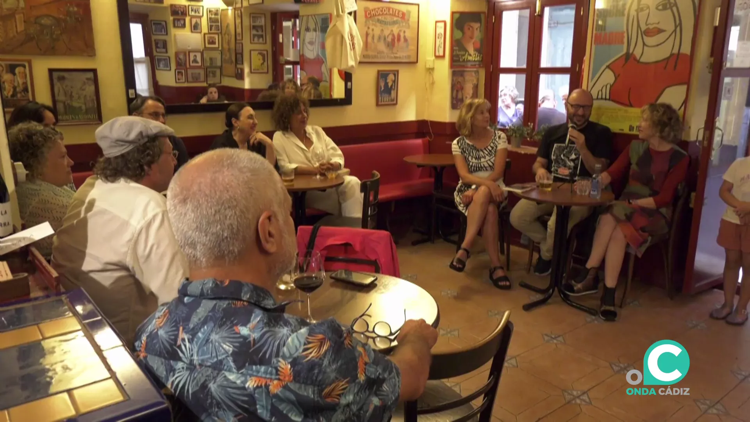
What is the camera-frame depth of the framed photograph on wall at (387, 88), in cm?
545.7
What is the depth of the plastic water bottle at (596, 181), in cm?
364.6
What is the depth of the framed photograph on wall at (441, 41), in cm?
544.7
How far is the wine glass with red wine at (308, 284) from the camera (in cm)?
178.6
